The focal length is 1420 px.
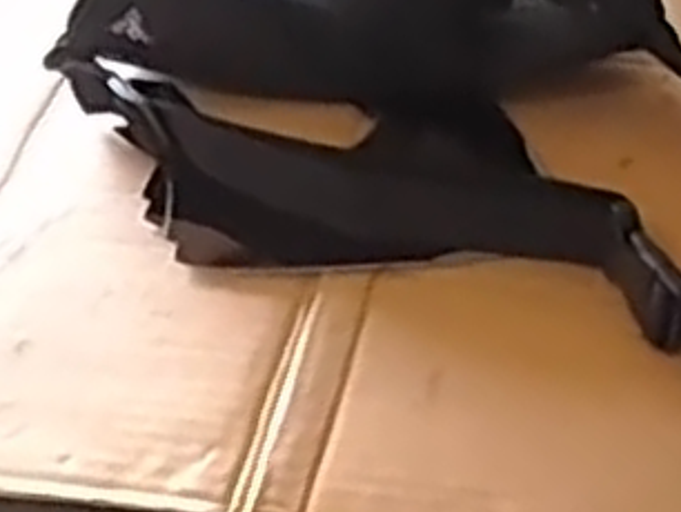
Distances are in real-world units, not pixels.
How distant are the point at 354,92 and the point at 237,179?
0.073 meters

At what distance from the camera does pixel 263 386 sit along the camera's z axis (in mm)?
577

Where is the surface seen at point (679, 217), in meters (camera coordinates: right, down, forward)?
(0.154, -0.018, 0.633)

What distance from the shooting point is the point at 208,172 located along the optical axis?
665 mm

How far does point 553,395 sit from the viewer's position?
22.12 inches

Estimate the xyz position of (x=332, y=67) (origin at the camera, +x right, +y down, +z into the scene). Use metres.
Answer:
(-0.003, -0.089, 0.679)

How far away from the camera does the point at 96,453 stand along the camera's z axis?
56.6 cm

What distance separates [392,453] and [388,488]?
1.6 cm

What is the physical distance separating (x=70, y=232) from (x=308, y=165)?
0.370 ft

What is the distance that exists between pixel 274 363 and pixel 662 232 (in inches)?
7.32

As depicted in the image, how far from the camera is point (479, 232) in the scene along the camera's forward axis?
0.618 m

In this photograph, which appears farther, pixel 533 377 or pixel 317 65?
pixel 317 65

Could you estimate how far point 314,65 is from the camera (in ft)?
2.238

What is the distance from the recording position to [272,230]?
0.656 meters

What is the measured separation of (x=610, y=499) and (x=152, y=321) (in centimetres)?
20.8

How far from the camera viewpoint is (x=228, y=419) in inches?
22.34

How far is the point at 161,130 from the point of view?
2.189 ft

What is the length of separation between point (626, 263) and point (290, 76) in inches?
7.83

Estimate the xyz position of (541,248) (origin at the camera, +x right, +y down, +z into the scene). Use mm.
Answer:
(87, -3, 609)
